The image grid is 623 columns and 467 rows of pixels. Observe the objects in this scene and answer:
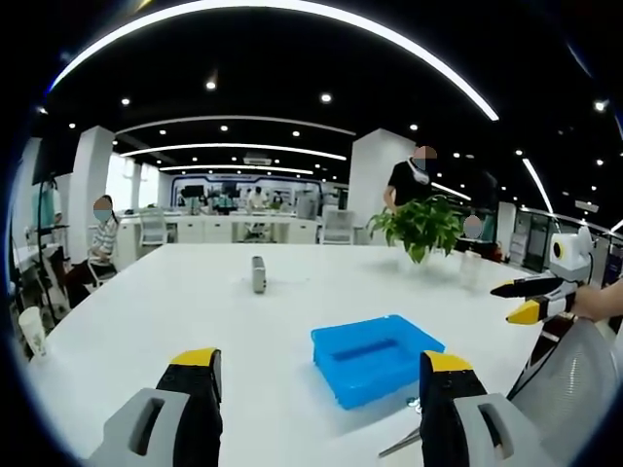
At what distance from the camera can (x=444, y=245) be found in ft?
2.270

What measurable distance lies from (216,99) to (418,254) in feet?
11.046

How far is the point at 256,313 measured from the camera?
395 mm

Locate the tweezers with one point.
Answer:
(399, 447)

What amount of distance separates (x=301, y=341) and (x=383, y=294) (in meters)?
0.313

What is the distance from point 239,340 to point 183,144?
195.98 inches

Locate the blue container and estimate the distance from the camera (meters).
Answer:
(375,355), 0.294 meters

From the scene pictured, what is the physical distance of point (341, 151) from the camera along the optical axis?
15.153ft

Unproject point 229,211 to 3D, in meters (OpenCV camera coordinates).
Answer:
(-2.310, -1.023, 4.618)

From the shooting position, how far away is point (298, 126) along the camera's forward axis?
359.3 cm

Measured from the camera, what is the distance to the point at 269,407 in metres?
0.185

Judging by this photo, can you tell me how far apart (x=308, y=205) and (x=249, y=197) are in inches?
84.42

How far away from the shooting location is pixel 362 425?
16.7 cm

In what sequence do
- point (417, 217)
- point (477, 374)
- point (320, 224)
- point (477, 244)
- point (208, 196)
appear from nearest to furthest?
1. point (477, 374)
2. point (417, 217)
3. point (477, 244)
4. point (320, 224)
5. point (208, 196)

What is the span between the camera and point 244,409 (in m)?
0.173

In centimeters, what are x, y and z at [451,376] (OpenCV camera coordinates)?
(5.7, 5.4, 6.6)

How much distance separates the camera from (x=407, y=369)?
0.208 m

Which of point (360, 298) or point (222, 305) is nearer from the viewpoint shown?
point (222, 305)

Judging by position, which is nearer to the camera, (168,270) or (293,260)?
(168,270)
